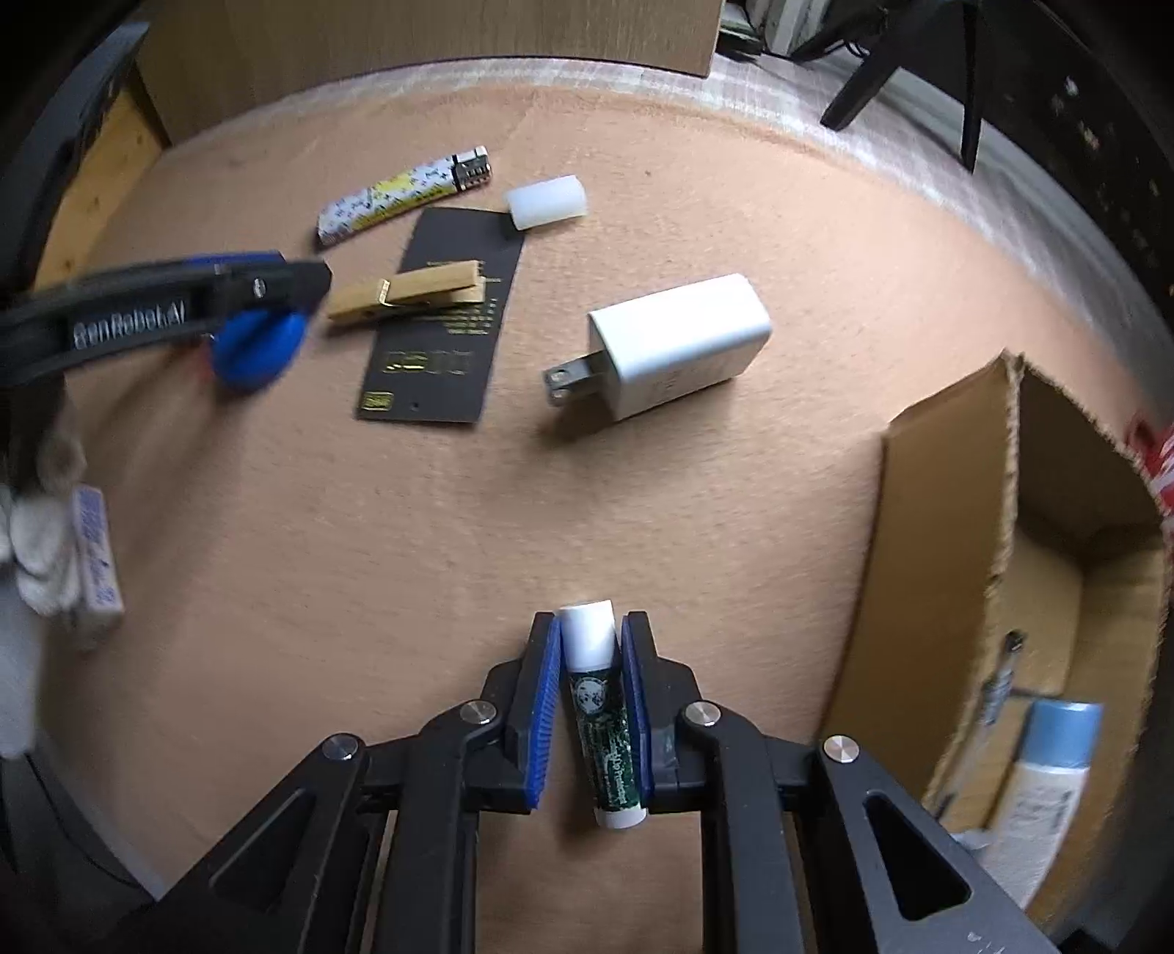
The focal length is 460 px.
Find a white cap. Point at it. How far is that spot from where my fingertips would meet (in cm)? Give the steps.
Where the fingertips would meet: pixel (592, 634), depth ≈ 12.9 cm
White cap: pixel (588, 624), depth ≈ 12.0 cm
Ahead = object depth − fingertip depth = 12.0 − 12.9 = -0.9 cm
Right of the fingertips ≈ -0.1 cm
Down from the fingertips ≈ -0.6 cm
Straight-line distance = √(ahead² + right² + down²) = √((-0.9)² + (-0.1)² + (-0.6)²) = 1.1 cm
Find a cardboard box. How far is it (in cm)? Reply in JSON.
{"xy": [972, 531], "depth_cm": 8.0}
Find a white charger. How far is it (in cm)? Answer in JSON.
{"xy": [662, 346], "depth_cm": 10.9}
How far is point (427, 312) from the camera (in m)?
0.148
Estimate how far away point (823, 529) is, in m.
0.136
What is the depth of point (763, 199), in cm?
15.5
